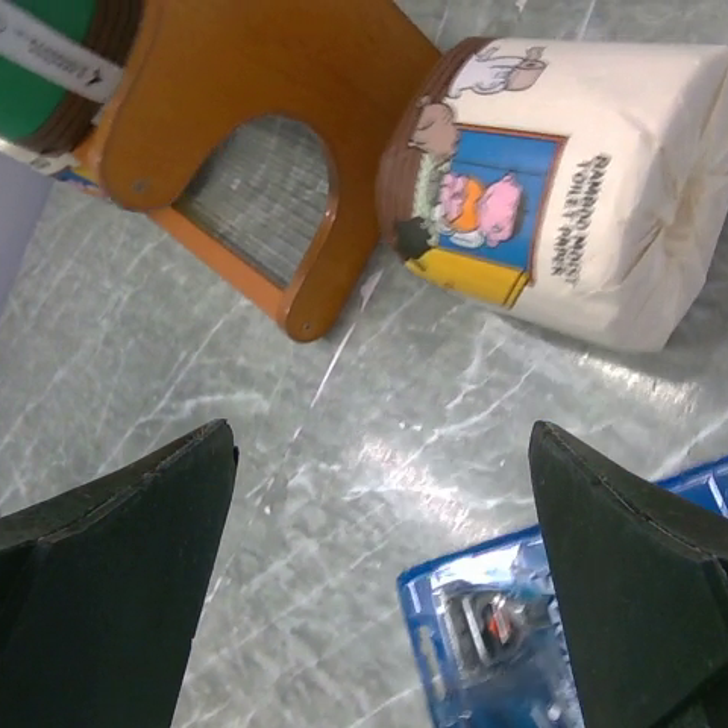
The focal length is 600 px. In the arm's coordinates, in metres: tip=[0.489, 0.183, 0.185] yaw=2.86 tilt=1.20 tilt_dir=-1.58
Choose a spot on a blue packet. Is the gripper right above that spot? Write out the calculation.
Blue packet: at (478, 605)
Going straight down, the gripper lands at: (593, 467)
Error right in the image ≈ -0.058 m
Error up in the image ≈ -0.066 m
Image right, in the arm's axes = (cos(yaw), sin(yaw)) = (cos(2.86), sin(2.86)) = (-0.961, 0.278)
Image up, in the arm's axes = (-sin(yaw), cos(yaw)) = (-0.278, -0.961)
Move = error right × image right + error up × image up = -0.058 × (-0.961, 0.278) + (-0.066) × (-0.278, -0.961) = (0.074, 0.047) m
New position = tip + move = (0.489, 0.183) + (0.074, 0.047) = (0.563, 0.230) m
Distance to move = √(0.074² + 0.047²) = 0.088 m
Lined up (within 0.02 m)? 0.088 ≥ 0.02, so no
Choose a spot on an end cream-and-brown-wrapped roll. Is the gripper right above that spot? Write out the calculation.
End cream-and-brown-wrapped roll: at (560, 175)
Going straight down, the gripper lands at: (593, 467)
Error right in the image ≈ 0.031 m, ignoring height (the point only appears left of the landing spot because of the viewpoint)
Error up in the image ≈ 0.090 m
Image right, in the arm's axes = (cos(yaw), sin(yaw)) = (cos(2.86), sin(2.86)) = (-0.961, 0.278)
Image up, in the arm's axes = (-sin(yaw), cos(yaw)) = (-0.278, -0.961)
Move = error right × image right + error up × image up = 0.031 × (-0.961, 0.278) + 0.090 × (-0.278, -0.961) = (-0.055, -0.078) m
New position = tip + move = (0.489, 0.183) + (-0.055, -0.078) = (0.434, 0.105) m
Distance to move = √((-0.055)² + (-0.078)²) = 0.095 m
Lined up (within 0.02 m)? 0.095 ≥ 0.02, so no
